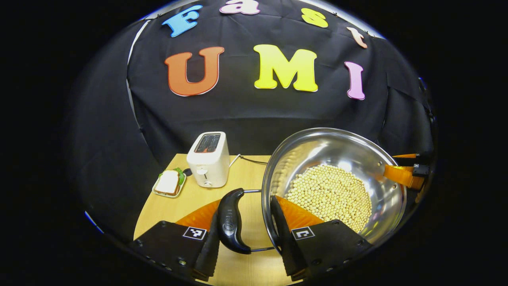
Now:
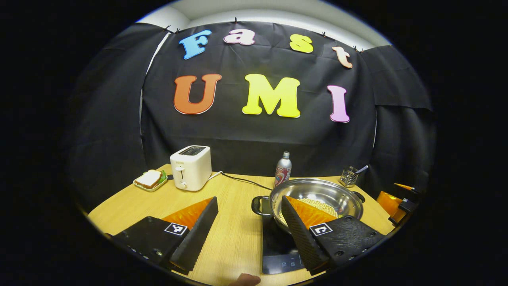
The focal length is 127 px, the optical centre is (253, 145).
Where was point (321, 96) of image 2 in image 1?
[339, 71]
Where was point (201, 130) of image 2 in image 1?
[208, 111]
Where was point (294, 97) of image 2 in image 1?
[312, 70]
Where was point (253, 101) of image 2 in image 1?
[266, 74]
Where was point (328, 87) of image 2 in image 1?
[346, 63]
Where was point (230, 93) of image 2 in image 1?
[238, 66]
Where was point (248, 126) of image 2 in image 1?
[262, 101]
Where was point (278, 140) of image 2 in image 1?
[295, 116]
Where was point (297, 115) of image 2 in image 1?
[315, 89]
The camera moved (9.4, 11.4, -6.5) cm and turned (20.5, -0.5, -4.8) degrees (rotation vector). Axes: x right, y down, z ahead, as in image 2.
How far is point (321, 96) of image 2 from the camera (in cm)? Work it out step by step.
Same point in image 1: (339, 71)
Lens distortion: too large to triangulate
Depth by eye ~ 68.0 cm
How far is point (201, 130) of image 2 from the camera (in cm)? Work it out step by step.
Same point in image 1: (208, 111)
Lens distortion: too large to triangulate
Depth by eye ~ 72.1 cm
